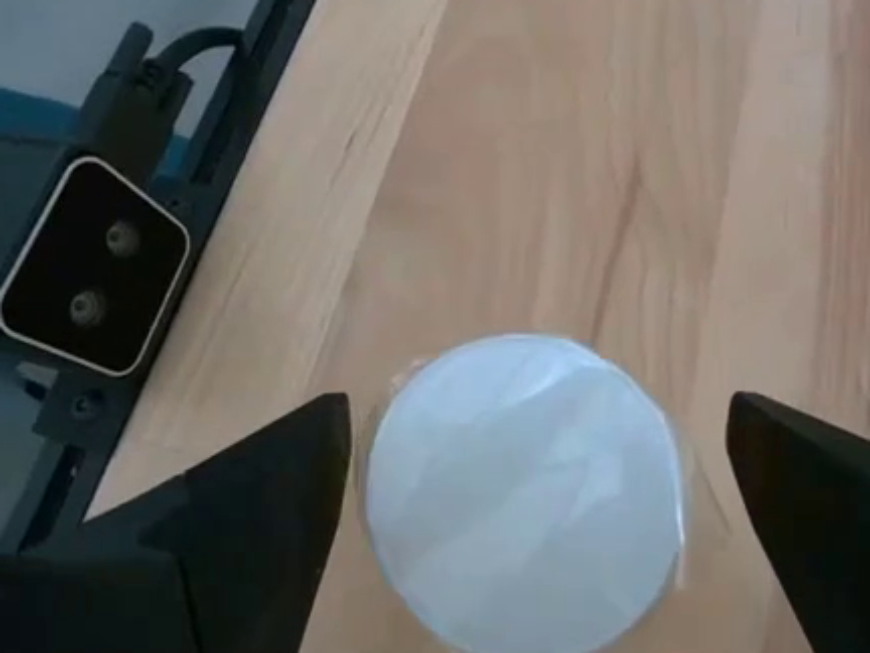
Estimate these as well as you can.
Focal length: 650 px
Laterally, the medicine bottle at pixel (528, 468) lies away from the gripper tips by 3 mm left.
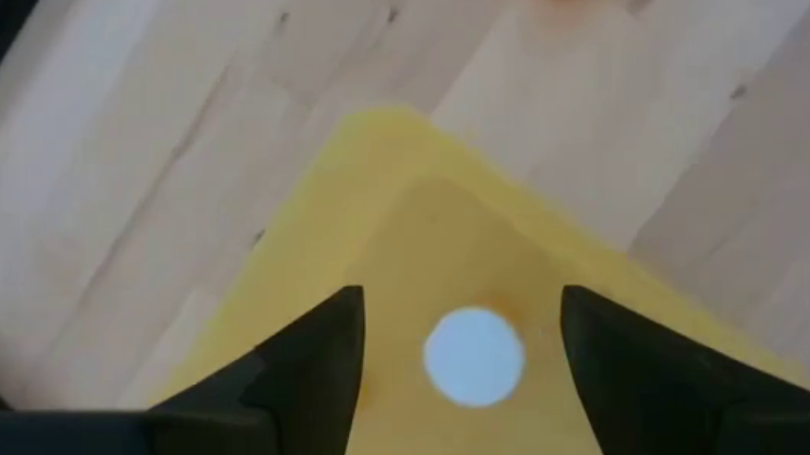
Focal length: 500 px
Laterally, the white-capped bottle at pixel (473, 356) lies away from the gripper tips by 4 mm right.
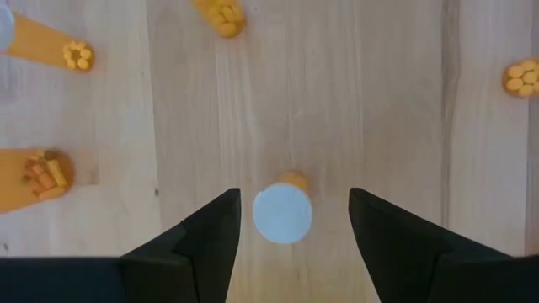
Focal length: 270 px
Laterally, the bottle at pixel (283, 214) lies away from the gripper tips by 5 mm left.
